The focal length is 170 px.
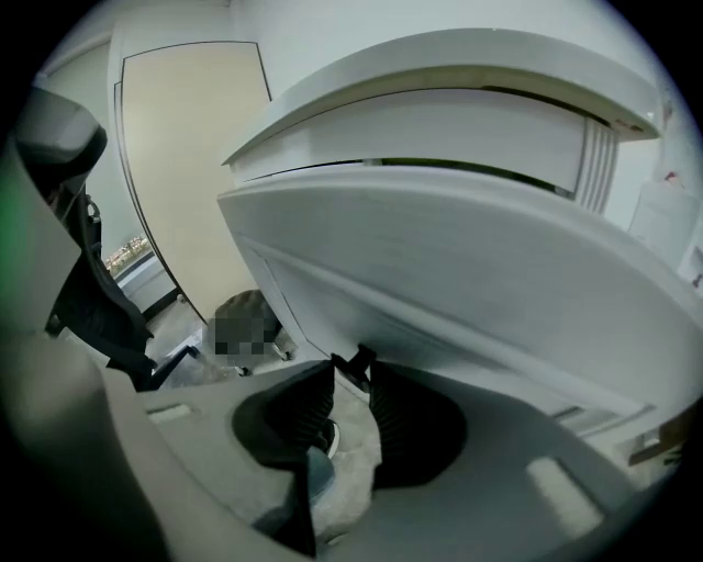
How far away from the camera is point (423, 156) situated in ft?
0.57

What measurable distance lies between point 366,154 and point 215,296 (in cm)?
99.5

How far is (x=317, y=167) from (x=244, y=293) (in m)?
0.64

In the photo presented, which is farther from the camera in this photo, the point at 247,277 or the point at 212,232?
the point at 247,277

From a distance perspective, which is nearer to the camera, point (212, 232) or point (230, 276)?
point (212, 232)

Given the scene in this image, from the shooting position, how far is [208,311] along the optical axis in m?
0.74

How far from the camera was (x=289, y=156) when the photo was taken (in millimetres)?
306

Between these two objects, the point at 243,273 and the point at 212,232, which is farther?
the point at 243,273

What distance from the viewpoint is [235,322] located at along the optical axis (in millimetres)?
550

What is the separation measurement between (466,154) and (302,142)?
290mm

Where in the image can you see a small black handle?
(356,359)

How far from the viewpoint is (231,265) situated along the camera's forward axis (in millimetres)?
801

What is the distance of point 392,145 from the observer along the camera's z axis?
0.19m

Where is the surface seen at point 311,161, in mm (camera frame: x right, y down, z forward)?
(-82, -235, 284)

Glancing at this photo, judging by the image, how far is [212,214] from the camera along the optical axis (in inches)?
26.33

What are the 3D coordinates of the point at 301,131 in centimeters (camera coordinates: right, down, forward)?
(-9.9, -28.7, 24.8)

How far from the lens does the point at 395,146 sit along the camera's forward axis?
0.609 ft
